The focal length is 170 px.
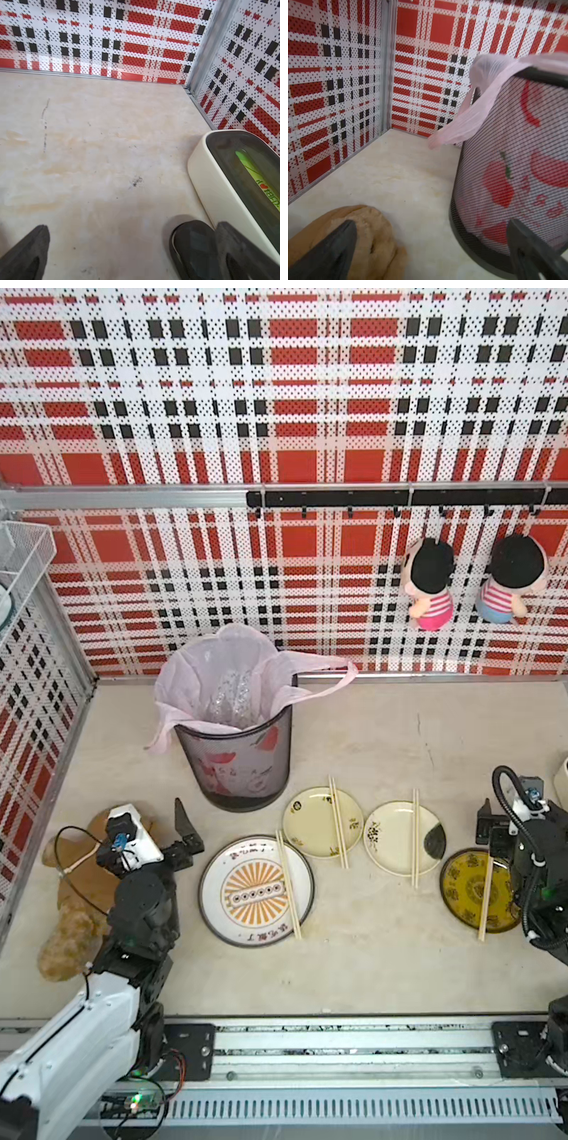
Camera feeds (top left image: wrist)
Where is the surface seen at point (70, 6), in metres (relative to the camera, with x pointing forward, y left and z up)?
(0.395, 0.164, 0.293)

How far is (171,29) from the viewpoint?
1.522 ft

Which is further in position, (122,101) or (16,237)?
(122,101)

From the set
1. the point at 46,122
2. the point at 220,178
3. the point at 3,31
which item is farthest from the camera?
the point at 3,31

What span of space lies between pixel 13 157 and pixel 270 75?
1.569 ft

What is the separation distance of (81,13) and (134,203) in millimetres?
424

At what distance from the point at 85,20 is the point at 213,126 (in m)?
0.418

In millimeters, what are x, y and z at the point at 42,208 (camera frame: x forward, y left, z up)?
(222, 131, -86)

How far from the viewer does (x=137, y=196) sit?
0.870 feet

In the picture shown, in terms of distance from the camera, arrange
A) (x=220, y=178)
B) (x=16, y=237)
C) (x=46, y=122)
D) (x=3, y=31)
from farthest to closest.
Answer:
(x=3, y=31) > (x=46, y=122) > (x=220, y=178) > (x=16, y=237)

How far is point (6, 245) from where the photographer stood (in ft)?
0.606

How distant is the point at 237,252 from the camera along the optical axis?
82 millimetres

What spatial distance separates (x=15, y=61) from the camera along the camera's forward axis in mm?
441

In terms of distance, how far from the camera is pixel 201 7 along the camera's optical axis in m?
0.443

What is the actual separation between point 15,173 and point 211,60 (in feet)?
1.696

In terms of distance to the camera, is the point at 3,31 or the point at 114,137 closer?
the point at 114,137

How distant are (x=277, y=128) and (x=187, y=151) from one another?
0.164 m

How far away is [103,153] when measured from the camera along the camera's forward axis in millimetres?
309

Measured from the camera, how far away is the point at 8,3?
370 mm

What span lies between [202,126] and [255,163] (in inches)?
7.12

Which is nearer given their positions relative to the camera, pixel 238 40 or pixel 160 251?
pixel 160 251

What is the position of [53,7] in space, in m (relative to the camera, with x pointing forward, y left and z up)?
(0.390, 0.203, 0.289)

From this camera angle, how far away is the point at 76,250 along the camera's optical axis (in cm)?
19.9
